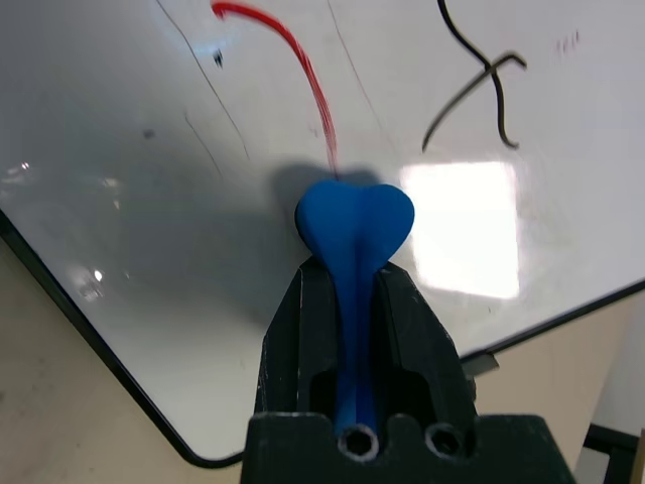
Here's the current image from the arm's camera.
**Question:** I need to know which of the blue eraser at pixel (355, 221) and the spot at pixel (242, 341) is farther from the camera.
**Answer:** the spot at pixel (242, 341)

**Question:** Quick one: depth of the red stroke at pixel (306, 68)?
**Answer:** 11.8cm

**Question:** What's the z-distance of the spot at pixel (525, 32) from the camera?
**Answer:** 12.2cm

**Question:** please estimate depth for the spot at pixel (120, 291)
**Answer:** 13.4cm

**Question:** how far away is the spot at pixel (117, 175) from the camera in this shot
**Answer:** 12.1cm

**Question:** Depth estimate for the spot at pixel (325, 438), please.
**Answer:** 5.8cm

